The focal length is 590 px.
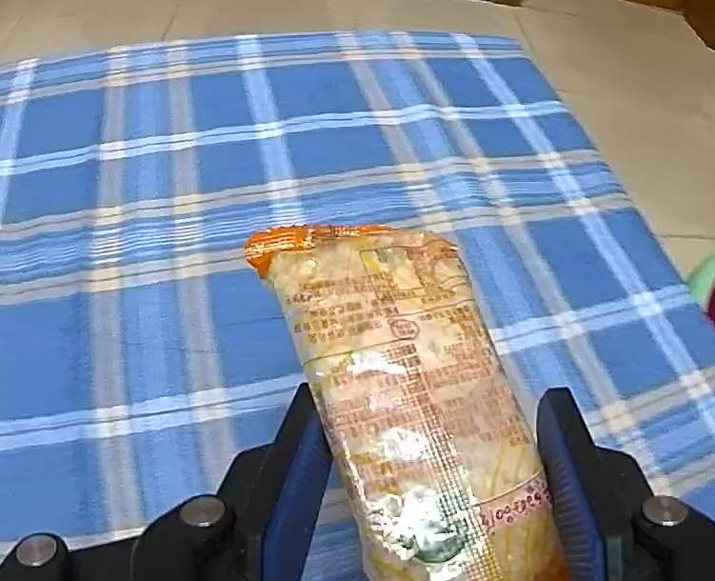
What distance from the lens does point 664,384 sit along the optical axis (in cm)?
23.0

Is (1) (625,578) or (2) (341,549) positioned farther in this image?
(2) (341,549)

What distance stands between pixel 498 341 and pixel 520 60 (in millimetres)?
242

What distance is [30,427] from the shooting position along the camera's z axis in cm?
19.6

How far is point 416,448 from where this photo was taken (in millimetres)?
105

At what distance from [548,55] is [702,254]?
75.1 centimetres

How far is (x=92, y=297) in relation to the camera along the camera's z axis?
23.3 cm

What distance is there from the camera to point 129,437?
199 mm

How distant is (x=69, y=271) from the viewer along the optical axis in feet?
0.784

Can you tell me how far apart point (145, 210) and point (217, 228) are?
0.038m

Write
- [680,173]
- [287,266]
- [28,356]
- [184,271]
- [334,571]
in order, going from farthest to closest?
[680,173], [184,271], [28,356], [334,571], [287,266]

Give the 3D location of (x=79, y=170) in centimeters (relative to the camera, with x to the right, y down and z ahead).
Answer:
(-14.6, -5.9, 27.6)

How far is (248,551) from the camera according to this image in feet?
0.244

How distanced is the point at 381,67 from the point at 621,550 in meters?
0.338

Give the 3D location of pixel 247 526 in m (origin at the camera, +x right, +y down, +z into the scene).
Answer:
(-0.016, 0.033, 0.078)

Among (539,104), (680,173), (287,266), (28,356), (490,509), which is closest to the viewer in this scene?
(490,509)

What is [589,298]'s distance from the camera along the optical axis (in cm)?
25.7

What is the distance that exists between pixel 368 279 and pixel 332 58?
0.888ft

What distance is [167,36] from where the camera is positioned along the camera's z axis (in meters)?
1.354

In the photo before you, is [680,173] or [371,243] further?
[680,173]

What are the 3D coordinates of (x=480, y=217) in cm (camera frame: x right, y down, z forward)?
(6.0, -3.6, 28.0)

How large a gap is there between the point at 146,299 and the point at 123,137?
11.0cm
